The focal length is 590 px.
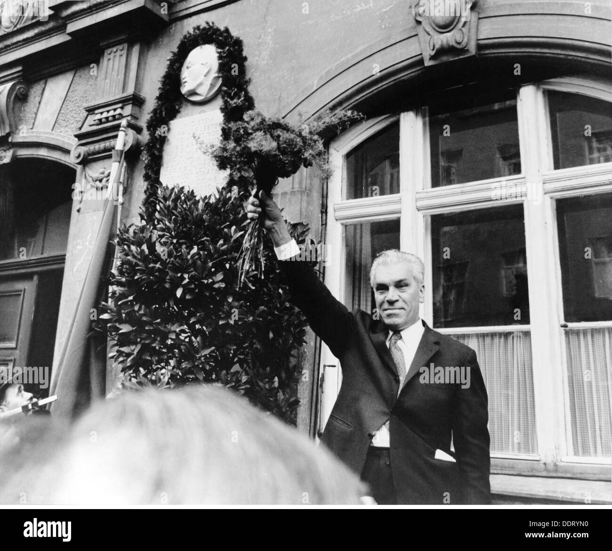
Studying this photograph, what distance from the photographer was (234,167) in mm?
2717

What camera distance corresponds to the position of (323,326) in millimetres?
2914

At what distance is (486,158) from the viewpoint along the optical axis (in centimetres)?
316

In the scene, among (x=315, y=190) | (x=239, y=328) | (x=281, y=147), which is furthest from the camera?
(x=315, y=190)

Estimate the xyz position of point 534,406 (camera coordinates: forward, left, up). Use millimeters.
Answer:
(2807, -1092, -628)

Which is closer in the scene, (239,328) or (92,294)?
(239,328)

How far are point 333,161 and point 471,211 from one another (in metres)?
0.93

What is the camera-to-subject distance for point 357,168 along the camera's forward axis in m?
3.58

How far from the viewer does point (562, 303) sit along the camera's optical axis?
9.38 ft

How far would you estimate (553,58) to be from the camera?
9.87 feet

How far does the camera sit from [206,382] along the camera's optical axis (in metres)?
3.05

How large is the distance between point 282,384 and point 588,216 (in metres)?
1.78

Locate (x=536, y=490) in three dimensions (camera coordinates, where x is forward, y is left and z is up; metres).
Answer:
(2.70, -1.06, -0.99)

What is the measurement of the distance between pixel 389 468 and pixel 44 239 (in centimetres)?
392

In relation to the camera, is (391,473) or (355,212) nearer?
(391,473)

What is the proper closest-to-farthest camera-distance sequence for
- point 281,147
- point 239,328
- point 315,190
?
1. point 281,147
2. point 239,328
3. point 315,190

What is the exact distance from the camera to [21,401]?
4117mm

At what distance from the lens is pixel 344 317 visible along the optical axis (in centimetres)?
295

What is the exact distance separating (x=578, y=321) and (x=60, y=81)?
454 centimetres

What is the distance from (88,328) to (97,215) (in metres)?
0.96

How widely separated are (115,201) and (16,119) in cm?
182

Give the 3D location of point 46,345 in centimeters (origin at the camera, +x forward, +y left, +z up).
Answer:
(455, 201, -54)
